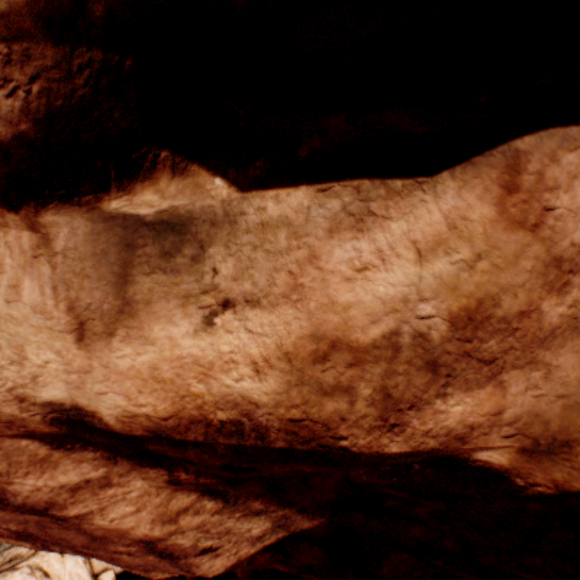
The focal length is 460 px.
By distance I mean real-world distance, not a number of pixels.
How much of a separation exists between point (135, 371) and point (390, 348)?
163 cm

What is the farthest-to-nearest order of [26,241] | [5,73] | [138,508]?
[138,508] → [26,241] → [5,73]

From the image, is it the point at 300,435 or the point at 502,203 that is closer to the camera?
the point at 502,203

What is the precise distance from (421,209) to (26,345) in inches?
107

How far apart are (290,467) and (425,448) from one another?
1033mm

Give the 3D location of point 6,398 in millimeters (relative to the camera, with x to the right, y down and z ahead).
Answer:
(-2050, 780, 3231)

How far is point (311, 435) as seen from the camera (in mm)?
2801

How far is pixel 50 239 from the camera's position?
119 inches

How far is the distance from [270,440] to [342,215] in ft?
4.77

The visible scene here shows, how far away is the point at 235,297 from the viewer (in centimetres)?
282

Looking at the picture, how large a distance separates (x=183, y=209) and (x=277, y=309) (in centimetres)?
95

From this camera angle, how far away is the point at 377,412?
268 centimetres

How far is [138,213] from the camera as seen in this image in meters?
3.03

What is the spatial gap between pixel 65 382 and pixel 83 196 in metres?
1.29

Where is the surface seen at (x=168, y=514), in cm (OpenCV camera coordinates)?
(-123, 226, 466)

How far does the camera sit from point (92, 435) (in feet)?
12.0

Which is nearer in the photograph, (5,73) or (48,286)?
(5,73)

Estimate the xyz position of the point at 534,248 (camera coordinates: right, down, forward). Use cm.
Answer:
(131, -22, 260)

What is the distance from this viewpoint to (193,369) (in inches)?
114

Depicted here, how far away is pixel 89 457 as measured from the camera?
13.1 feet

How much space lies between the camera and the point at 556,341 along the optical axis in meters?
2.87

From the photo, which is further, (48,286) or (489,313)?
(48,286)

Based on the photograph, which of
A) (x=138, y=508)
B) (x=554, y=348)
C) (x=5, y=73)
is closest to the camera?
(x=5, y=73)
